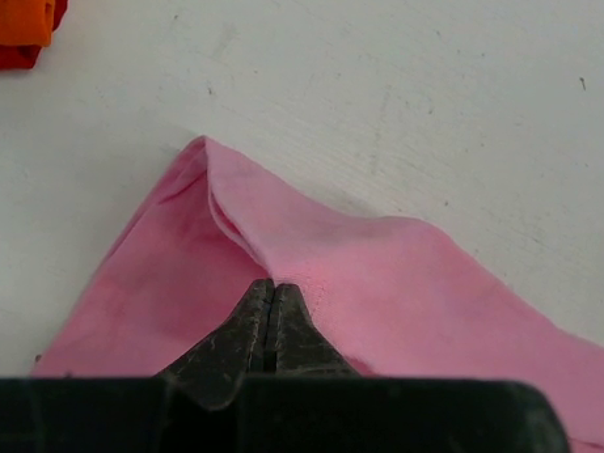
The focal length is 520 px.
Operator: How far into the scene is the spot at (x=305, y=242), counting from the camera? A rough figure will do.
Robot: Looks like 27 cm.
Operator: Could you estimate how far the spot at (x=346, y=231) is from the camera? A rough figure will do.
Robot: Maybe 29 cm.
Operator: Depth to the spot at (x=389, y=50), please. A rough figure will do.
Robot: The depth is 34 cm.
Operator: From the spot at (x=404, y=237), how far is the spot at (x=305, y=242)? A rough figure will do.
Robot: Around 7 cm.
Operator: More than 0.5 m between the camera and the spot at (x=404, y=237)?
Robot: Nope
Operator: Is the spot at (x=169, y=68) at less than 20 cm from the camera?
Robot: Nope
